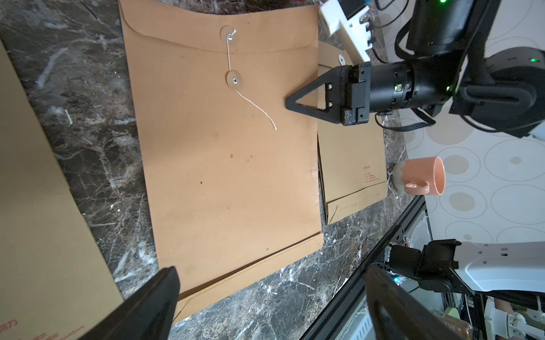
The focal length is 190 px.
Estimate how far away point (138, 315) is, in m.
0.069
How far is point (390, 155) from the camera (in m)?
0.532
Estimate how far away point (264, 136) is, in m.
0.280
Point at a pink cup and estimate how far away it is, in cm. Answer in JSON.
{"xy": [422, 176], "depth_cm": 46.2}
